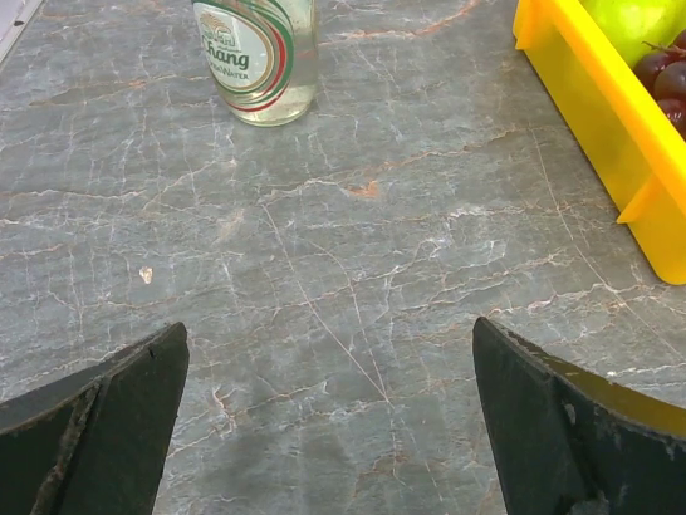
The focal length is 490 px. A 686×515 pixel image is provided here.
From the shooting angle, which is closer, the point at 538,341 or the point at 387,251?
the point at 538,341

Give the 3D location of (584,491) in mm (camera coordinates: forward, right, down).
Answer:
(82, 41, 40)

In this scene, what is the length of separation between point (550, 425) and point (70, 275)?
24.1 centimetres

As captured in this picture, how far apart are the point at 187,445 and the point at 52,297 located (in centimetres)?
10.9

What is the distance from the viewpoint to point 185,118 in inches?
12.45

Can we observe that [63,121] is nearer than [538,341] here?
No

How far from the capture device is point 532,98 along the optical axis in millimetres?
323

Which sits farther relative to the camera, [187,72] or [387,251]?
[187,72]

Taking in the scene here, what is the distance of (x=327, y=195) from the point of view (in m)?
0.280

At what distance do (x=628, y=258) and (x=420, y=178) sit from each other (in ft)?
0.383

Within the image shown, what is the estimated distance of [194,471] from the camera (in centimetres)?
19.8

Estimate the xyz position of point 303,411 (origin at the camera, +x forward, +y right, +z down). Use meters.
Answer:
(0.212, -0.017, 0.067)

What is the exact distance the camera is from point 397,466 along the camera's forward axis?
0.653 ft

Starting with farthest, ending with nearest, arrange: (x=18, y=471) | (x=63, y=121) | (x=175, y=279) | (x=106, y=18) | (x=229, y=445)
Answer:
1. (x=106, y=18)
2. (x=63, y=121)
3. (x=175, y=279)
4. (x=229, y=445)
5. (x=18, y=471)

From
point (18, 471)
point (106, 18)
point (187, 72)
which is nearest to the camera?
point (18, 471)

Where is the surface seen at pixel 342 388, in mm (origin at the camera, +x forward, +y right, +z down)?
(217, 0, 58)

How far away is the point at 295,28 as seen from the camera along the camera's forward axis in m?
0.259

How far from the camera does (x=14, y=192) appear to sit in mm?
284

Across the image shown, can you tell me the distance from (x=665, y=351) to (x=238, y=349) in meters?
0.198

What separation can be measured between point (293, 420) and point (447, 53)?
0.895ft

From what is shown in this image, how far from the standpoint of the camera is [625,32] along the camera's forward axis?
0.878 ft

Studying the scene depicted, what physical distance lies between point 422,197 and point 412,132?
0.171 ft

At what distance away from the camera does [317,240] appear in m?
0.262
